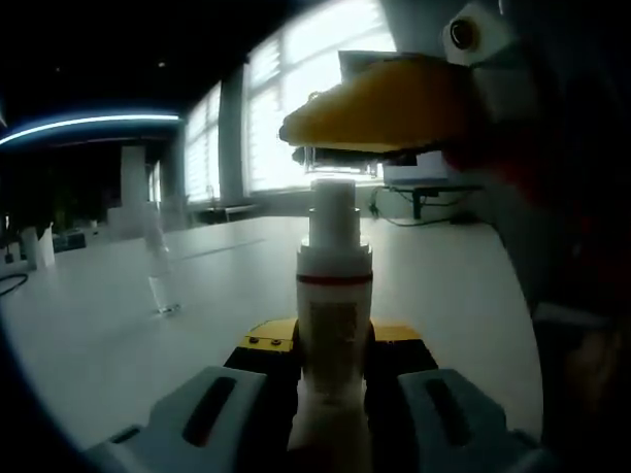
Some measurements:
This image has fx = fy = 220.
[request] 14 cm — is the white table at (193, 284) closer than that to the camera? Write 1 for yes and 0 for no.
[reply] 0
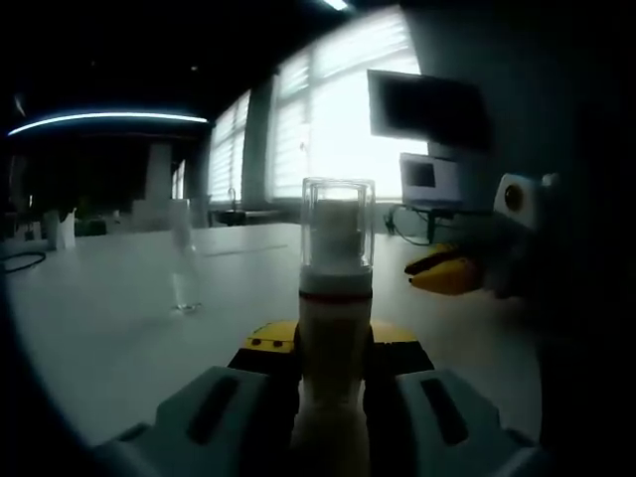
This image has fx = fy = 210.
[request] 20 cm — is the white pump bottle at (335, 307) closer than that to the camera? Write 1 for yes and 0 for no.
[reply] 1
